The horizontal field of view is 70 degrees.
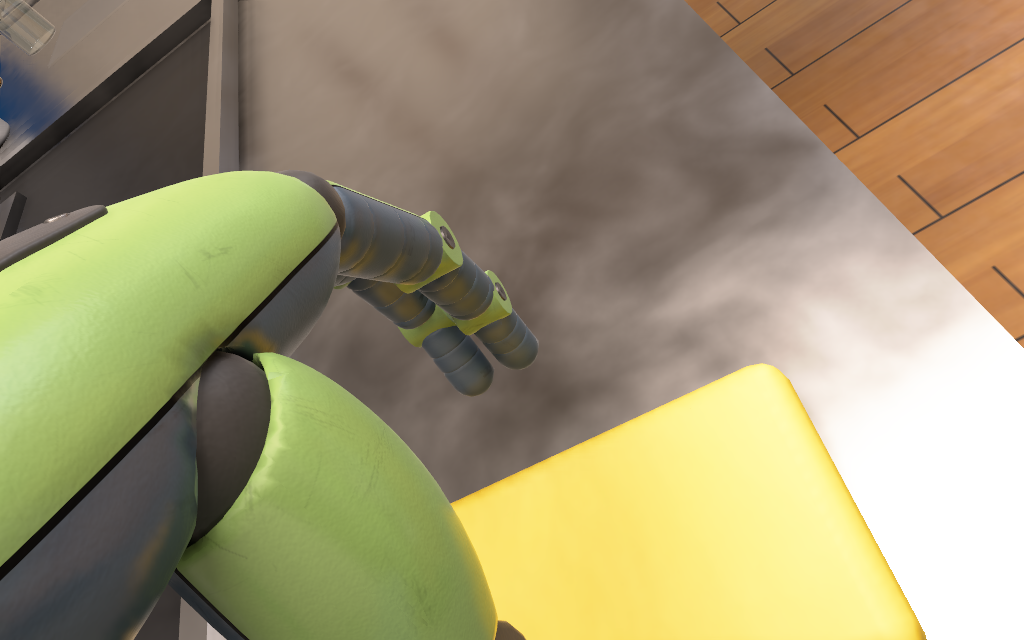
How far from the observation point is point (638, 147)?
0.990ft

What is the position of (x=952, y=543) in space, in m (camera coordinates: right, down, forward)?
(0.106, 0.054, 0.177)

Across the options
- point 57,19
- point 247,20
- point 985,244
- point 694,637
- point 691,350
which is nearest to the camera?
point 694,637

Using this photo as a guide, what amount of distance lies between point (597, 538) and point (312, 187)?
11.8cm

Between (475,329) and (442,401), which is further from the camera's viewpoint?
(442,401)

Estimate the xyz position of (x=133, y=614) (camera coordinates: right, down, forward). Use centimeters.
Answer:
(-3.2, 2.5, 6.3)

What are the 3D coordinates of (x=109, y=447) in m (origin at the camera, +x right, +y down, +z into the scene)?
(-0.034, 0.011, 0.062)

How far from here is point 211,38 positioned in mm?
588

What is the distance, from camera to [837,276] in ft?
0.747

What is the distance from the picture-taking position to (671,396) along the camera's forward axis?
236mm

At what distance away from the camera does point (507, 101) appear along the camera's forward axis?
36.6 centimetres

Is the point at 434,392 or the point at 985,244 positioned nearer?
the point at 434,392

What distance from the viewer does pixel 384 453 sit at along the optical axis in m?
0.086

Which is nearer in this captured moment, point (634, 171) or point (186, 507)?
point (186, 507)

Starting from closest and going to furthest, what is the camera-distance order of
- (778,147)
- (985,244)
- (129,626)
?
(129,626)
(778,147)
(985,244)

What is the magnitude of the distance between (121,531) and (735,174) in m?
0.247

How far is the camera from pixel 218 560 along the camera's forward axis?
0.076m

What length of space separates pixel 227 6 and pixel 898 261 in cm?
59.3

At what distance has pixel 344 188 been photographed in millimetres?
139

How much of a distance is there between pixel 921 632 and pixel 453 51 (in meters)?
0.363

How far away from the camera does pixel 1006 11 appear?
132.8 cm

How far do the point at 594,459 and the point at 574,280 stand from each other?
9.5 centimetres
